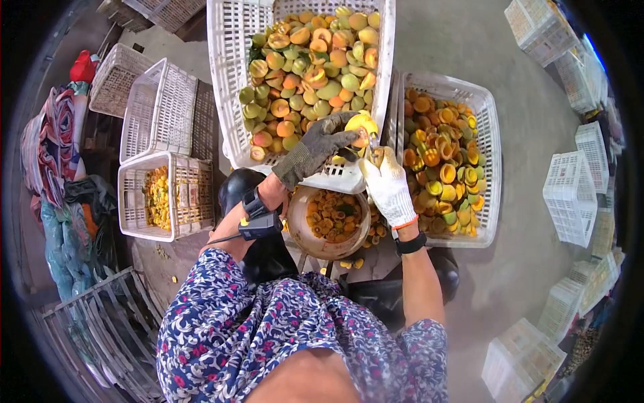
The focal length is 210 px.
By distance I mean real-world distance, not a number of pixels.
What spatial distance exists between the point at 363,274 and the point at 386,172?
2.161 feet

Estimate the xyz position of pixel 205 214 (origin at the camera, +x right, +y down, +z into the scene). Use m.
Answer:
(-0.540, 0.070, 0.908)

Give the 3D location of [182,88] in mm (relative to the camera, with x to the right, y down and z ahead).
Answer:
(-743, -622, 849)

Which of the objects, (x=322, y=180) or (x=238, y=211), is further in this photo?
(x=322, y=180)

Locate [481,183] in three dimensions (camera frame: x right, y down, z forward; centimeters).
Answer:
(57.2, -5.6, 53.6)

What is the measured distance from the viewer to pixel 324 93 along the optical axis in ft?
1.68

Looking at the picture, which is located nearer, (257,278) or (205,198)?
(257,278)

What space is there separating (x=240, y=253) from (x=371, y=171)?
282mm

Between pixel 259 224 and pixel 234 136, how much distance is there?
30.7 cm

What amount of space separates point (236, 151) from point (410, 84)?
62.4cm

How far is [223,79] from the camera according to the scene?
1.261ft

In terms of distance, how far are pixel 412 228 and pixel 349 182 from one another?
0.758ft

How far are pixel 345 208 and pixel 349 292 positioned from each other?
389mm

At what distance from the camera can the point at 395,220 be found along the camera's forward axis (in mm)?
322

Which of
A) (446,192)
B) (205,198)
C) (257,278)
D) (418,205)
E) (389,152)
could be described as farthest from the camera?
(205,198)

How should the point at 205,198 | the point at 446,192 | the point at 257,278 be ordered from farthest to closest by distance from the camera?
the point at 205,198
the point at 446,192
the point at 257,278

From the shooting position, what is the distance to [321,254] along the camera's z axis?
646 mm

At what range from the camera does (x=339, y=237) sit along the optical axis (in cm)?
83.8

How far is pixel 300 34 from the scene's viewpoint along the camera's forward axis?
1.261 ft

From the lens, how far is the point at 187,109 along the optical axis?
94.0 centimetres

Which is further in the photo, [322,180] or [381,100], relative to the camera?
[322,180]

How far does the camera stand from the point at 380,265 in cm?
84.7

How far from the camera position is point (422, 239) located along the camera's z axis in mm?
319
